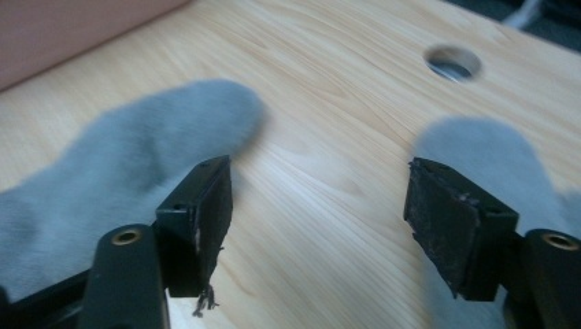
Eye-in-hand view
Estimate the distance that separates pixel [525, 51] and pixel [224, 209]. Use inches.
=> 12.8 inches.
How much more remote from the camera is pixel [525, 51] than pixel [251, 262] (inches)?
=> 3.8 inches.
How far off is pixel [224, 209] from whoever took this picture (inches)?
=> 3.7 inches.
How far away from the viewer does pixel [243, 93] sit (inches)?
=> 8.7 inches.
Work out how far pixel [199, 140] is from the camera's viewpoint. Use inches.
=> 7.7 inches.
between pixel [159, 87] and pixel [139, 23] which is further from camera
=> Pixel [139, 23].
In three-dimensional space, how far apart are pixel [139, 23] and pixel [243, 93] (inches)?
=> 7.3 inches.
